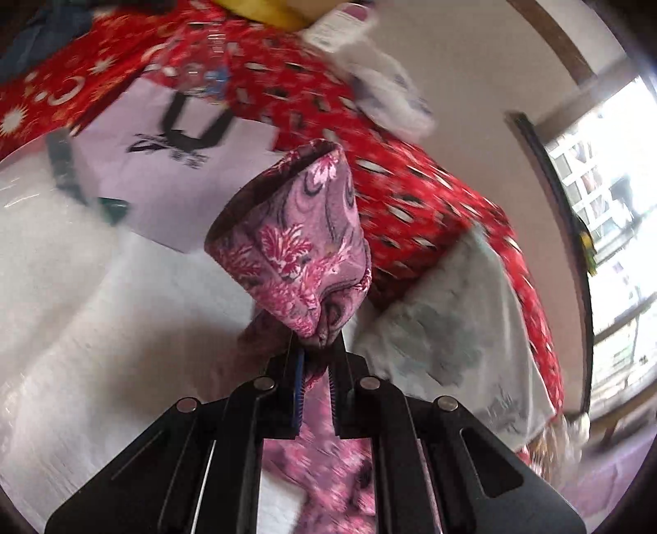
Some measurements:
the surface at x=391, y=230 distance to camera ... 0.406 m
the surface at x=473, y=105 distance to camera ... 0.376 m
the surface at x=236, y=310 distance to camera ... 0.281 m
